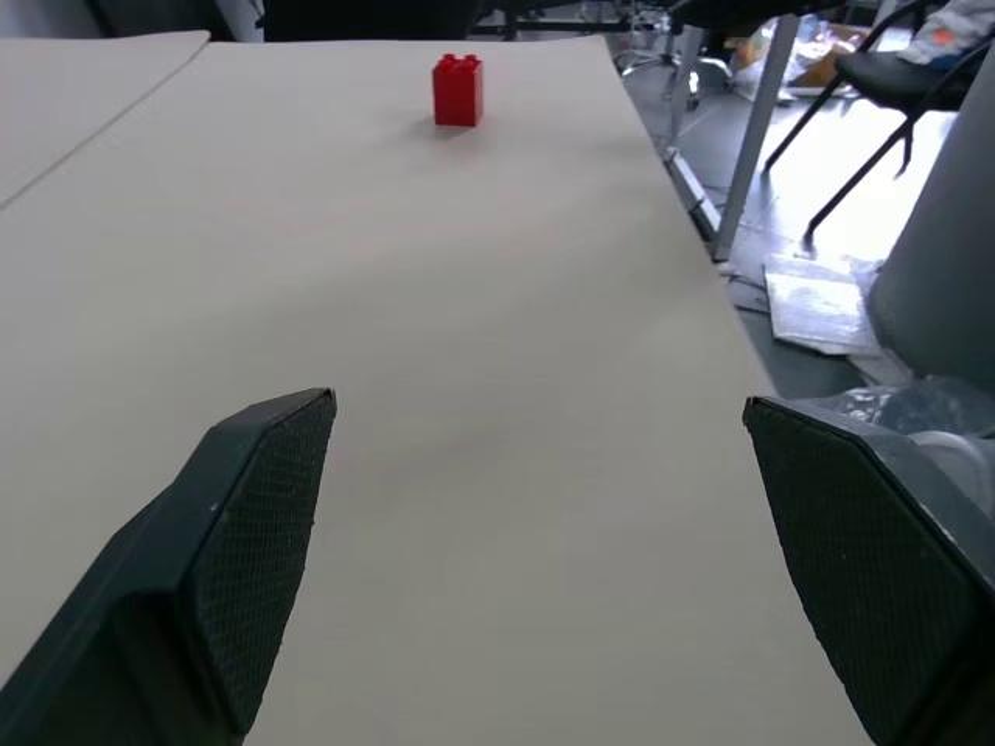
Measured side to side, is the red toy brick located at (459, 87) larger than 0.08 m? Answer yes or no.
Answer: no
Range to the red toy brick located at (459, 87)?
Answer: About 46.2 cm from the camera.
